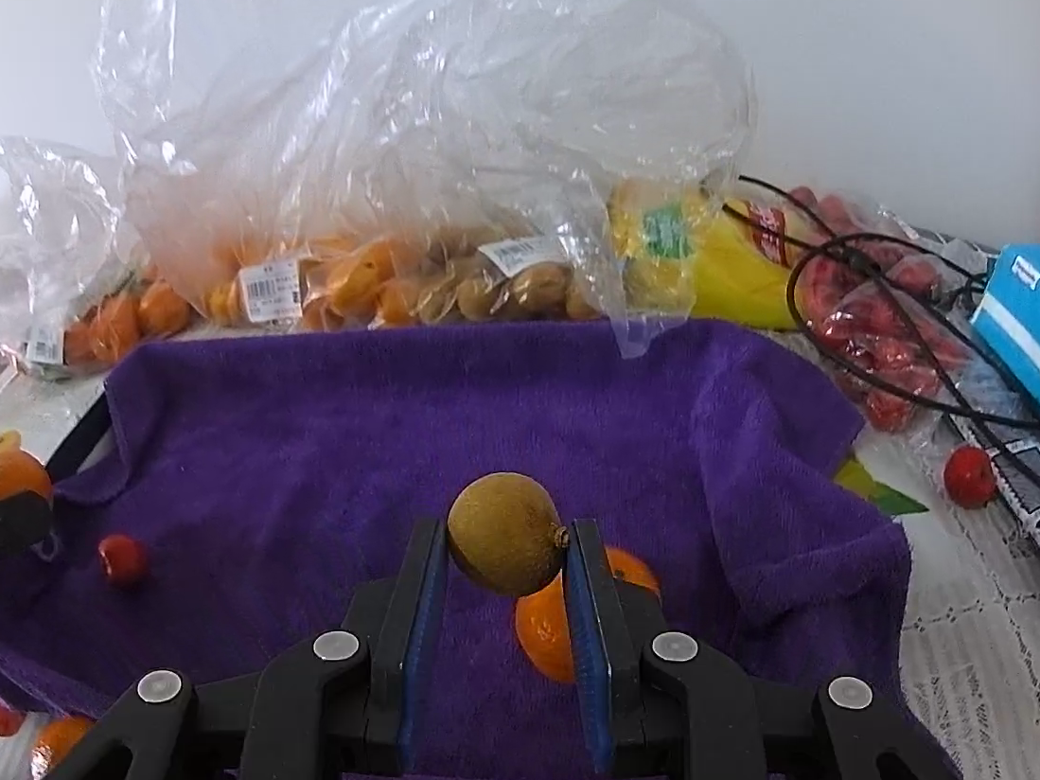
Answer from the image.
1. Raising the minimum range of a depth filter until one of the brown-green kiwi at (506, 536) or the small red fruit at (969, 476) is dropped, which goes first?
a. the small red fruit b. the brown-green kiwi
b. the brown-green kiwi
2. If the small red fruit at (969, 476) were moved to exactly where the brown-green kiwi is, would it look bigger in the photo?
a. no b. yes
b. yes
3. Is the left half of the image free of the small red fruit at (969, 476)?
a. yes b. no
a. yes
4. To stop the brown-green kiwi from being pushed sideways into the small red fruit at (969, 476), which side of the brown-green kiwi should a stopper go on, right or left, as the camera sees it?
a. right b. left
a. right
